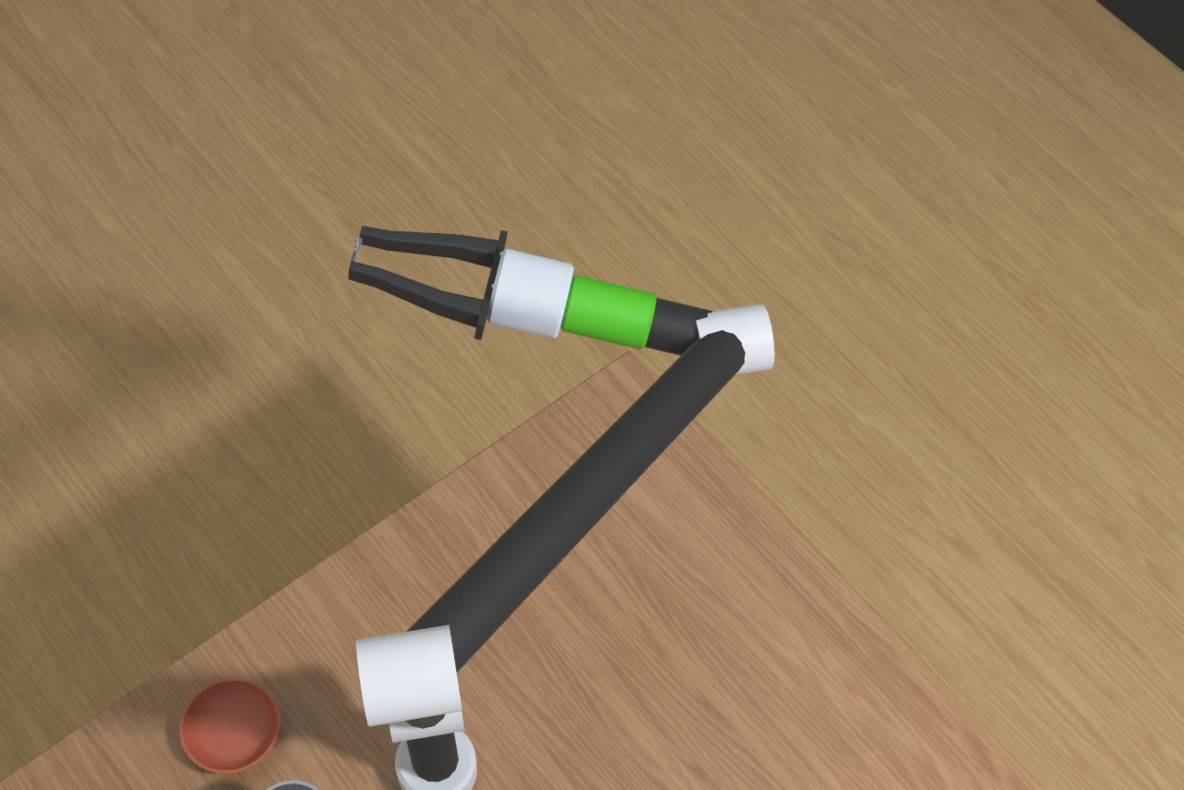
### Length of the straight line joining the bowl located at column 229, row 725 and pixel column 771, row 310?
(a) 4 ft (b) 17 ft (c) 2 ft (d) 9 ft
a

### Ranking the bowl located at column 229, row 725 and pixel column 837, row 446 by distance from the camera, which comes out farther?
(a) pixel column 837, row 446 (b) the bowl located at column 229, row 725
a

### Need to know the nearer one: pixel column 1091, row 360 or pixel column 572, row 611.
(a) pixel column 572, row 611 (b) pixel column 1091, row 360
a

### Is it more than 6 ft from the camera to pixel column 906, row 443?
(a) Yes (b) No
a

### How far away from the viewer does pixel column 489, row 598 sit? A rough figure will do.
4 ft.

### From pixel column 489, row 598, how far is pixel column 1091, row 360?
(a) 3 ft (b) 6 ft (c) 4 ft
b

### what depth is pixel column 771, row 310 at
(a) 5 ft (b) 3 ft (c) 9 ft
c

